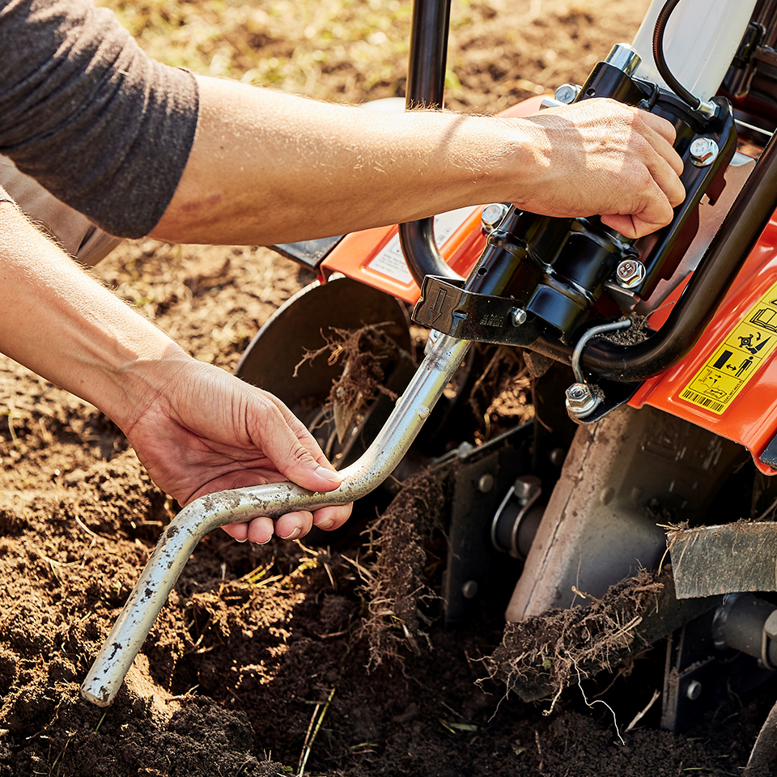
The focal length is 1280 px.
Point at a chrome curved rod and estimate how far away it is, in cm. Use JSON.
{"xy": [269, 507], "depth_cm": 80.5}
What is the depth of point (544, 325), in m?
0.883
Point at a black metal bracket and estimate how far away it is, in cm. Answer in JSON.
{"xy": [473, 314], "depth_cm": 82.1}
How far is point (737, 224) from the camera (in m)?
0.814
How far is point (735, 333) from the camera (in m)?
0.890
